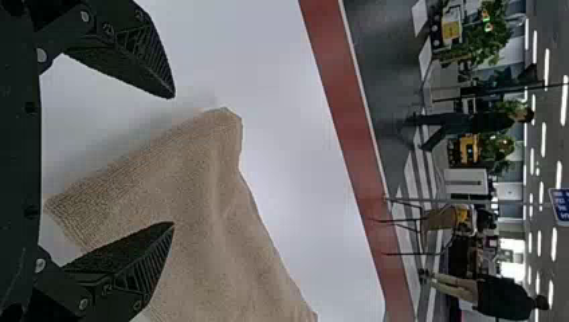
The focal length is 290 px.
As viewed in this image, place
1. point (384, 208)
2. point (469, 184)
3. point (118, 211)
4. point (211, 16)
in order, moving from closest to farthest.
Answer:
point (118, 211)
point (211, 16)
point (384, 208)
point (469, 184)

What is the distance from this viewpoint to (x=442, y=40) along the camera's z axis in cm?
740.4

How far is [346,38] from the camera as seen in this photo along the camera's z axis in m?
2.867

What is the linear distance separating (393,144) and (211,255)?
13.328 ft

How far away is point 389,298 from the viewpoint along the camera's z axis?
11.814 feet

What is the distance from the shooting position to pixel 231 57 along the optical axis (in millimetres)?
367

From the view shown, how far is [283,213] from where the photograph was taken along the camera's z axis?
1.473ft

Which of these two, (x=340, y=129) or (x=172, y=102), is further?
(x=340, y=129)

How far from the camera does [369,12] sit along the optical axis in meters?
3.478

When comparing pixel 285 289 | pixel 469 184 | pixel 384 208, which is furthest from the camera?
pixel 469 184

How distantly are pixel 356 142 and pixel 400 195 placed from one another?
5.620 feet

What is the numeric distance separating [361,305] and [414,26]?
6.305 metres

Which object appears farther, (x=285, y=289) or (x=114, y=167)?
(x=285, y=289)

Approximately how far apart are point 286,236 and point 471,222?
28.906 feet

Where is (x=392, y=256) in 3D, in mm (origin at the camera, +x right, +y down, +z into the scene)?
(1399, 1262, 3755)

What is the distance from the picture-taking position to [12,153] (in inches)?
3.63

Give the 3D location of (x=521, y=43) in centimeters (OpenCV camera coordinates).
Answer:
(775.4, -381.0, 942.4)

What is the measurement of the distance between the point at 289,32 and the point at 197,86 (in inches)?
8.64

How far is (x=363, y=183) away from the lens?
3032 mm

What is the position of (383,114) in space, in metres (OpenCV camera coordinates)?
(1.258, -0.577, 3.711)

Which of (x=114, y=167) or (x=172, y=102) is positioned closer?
(x=114, y=167)

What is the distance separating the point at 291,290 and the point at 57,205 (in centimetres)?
30.8

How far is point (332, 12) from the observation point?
2.594 meters
